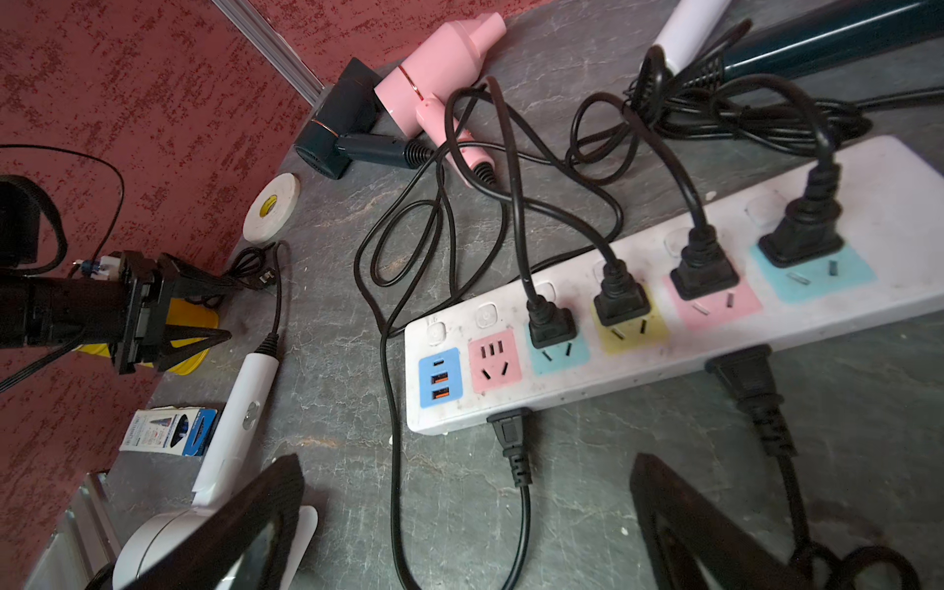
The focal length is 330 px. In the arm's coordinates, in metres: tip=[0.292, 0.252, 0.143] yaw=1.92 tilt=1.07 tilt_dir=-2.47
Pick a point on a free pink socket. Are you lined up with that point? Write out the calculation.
Free pink socket: pixel (493, 351)
Spot straight below the gripper: (578, 487)
Gap right in the image ~ -0.037 m
Gap up in the image ~ 0.073 m
Image right, in the arm's axes = (cos(yaw), sin(yaw)) = (cos(1.92), sin(1.92)) = (-0.342, 0.940)
Image up, in the arm's axes = (-sin(yaw), cos(yaw)) = (-0.940, -0.342)
Move = gap right * image right + gap up * image up = -0.037 * (-0.342, 0.940) + 0.073 * (-0.940, -0.342) = (-0.056, -0.060) m
Target = tip + move = (0.292, 0.252) + (-0.056, -0.060) = (0.236, 0.192) m
Distance to move = sqrt((-0.056)**2 + (-0.060)**2) = 0.082 m
Lined up (within 0.02 m)? 0.082 >= 0.02, so no
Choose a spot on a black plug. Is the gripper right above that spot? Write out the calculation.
Black plug: pixel (804, 238)
Spot straight below the gripper: (578, 487)
Gap right in the image ~ 0.126 m
Gap up in the image ~ 0.092 m
Image right, in the arm's axes = (cos(yaw), sin(yaw)) = (cos(1.92), sin(1.92)) = (-0.342, 0.940)
Image up, in the arm's axes = (-sin(yaw), cos(yaw)) = (-0.940, -0.342)
Move = gap right * image right + gap up * image up = 0.126 * (-0.342, 0.940) + 0.092 * (-0.940, -0.342) = (-0.130, 0.087) m
Target = tip + move = (0.292, 0.252) + (-0.130, 0.087) = (0.162, 0.339) m
Distance to move = sqrt((-0.130)**2 + 0.087**2) = 0.156 m
Lined up (within 0.02 m)? 0.156 >= 0.02, so no
